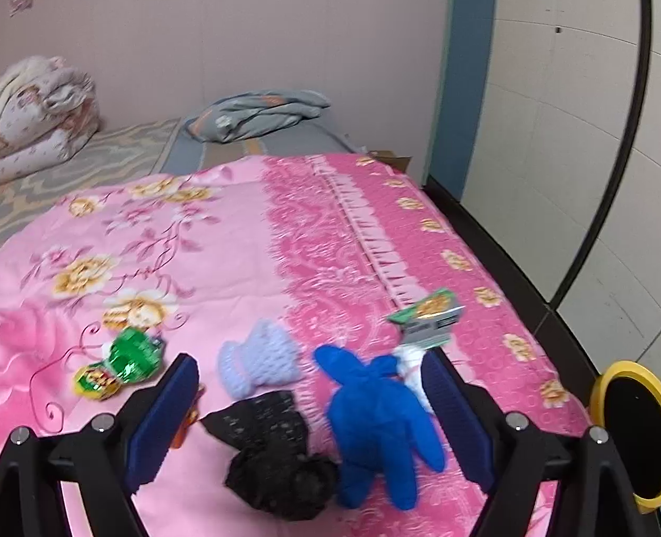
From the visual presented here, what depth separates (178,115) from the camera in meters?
1.36

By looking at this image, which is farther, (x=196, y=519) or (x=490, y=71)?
(x=490, y=71)

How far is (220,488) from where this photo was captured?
0.663 feet

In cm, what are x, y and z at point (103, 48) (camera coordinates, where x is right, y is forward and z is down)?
(-109.2, 101.0, -110.0)

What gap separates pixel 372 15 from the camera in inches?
47.80

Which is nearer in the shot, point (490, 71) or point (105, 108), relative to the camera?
point (490, 71)

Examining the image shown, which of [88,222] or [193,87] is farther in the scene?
[193,87]

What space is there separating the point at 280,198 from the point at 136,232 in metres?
0.26

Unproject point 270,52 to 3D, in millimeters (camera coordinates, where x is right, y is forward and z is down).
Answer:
(-268, 1268, -1025)

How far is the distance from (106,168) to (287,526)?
111.0cm

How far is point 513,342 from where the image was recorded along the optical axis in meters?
0.35

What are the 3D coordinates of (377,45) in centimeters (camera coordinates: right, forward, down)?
(25.4, 132.1, -110.7)

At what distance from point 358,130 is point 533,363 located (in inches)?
60.39

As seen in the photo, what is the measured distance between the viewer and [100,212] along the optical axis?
20.44 inches

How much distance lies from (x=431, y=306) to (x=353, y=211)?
274mm

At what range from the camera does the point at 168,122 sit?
1.28m

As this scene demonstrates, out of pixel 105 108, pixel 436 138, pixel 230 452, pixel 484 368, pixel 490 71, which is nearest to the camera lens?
pixel 230 452

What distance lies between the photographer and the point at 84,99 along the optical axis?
100.2 cm

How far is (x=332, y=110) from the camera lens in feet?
4.97

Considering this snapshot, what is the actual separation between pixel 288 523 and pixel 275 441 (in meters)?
0.07

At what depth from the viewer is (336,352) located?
30.7 cm

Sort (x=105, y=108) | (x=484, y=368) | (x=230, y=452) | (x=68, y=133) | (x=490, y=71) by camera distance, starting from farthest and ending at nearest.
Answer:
1. (x=105, y=108)
2. (x=490, y=71)
3. (x=68, y=133)
4. (x=484, y=368)
5. (x=230, y=452)

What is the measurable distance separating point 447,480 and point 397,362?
0.395 feet
